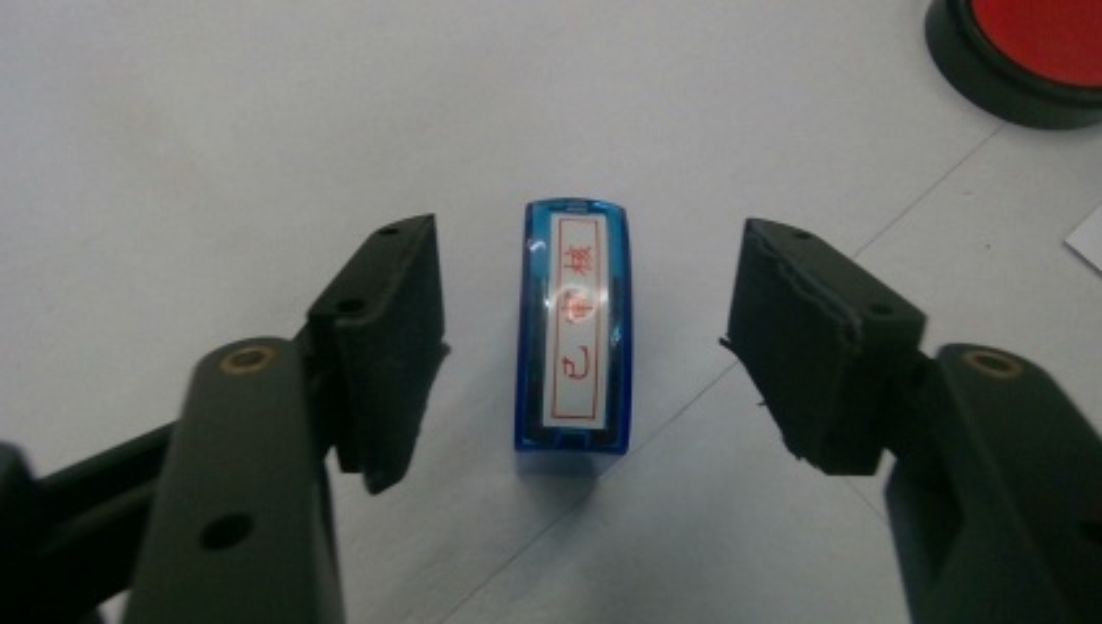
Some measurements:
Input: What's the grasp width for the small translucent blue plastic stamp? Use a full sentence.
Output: A gripper closing on the small translucent blue plastic stamp needs an opening of about 1.8 cm.
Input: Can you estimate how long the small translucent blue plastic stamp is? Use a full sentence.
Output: Physically, the small translucent blue plastic stamp is about 4.5 cm in length.
